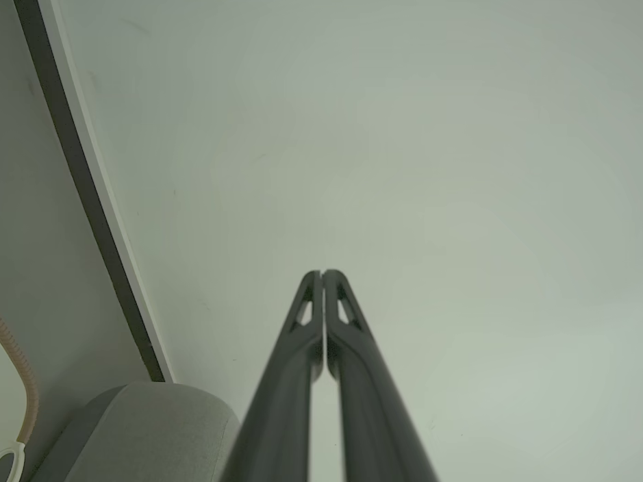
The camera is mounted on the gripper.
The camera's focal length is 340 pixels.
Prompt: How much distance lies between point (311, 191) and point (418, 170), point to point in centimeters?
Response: The real-world distance between point (311, 191) and point (418, 170) is approximately 20.4 cm.

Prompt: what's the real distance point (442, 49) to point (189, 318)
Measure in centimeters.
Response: The Euclidean distance from point (442, 49) to point (189, 318) measures 77.5 cm.

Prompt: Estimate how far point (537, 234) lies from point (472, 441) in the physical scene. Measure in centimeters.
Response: Point (472, 441) and point (537, 234) are 75.9 cm apart.

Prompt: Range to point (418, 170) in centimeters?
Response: The distance from the camera to point (418, 170) is 63.0 cm.

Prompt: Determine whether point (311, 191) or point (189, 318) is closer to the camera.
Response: Between point (311, 191) and point (189, 318), the one closer to the camera is point (311, 191).

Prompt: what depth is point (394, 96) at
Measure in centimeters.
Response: From where the picture was taken, point (394, 96) is about 57.1 cm away.

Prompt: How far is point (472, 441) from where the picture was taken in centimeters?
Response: Relative to the camera, point (472, 441) sits at a depth of 104.7 cm.

